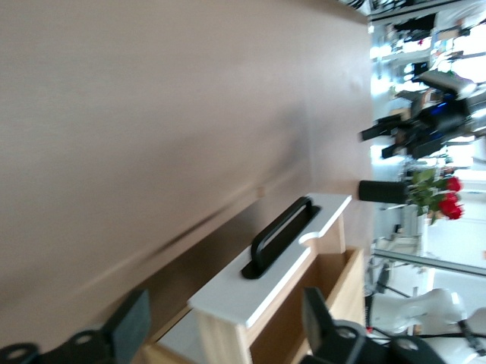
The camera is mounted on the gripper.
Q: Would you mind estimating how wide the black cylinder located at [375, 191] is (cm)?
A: 8.7 cm.
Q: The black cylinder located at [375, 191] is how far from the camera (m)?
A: 1.254 m.
